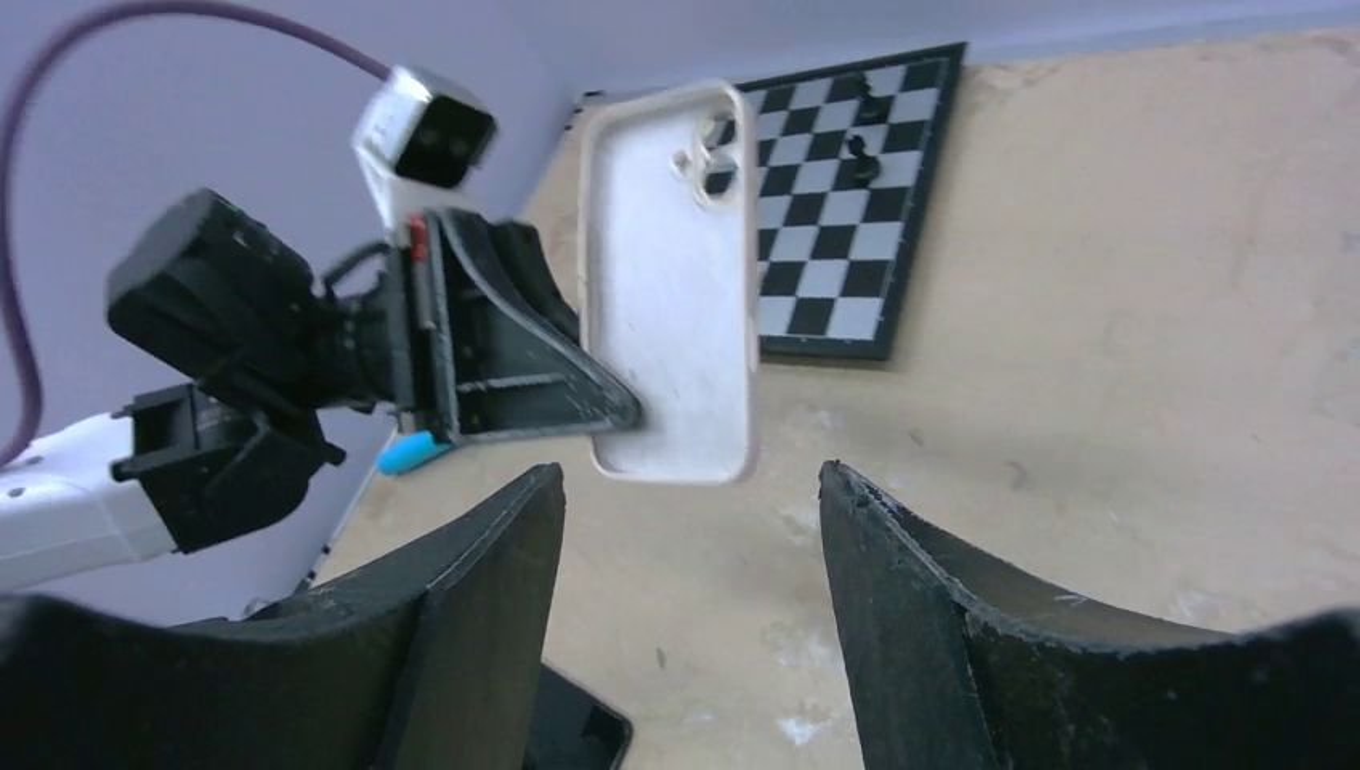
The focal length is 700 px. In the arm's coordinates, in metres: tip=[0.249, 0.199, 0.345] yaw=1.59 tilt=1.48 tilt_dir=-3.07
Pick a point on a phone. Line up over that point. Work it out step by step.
Phone: at (667, 151)
Going straight down, the gripper lands at: (981, 761)
Gap right in the picture ~ -0.020 m
Gap up in the picture ~ 0.174 m
Picture right, in the arm's axes = (cos(yaw), sin(yaw)) = (cos(1.59), sin(1.59)) = (-0.019, 1.000)
Picture up, in the arm's axes = (-sin(yaw), cos(yaw)) = (-1.000, -0.019)
Move = gap right * picture right + gap up * picture up = -0.020 * (-0.019, 1.000) + 0.174 * (-1.000, -0.019) = (-0.174, -0.023) m
Target = tip + move = (0.249, 0.199) + (-0.174, -0.023) = (0.075, 0.176) m
Length of the move = sqrt((-0.174)**2 + (-0.023)**2) = 0.176 m
Lined up before moving (within 0.02 m)? 0.176 >= 0.02, so no
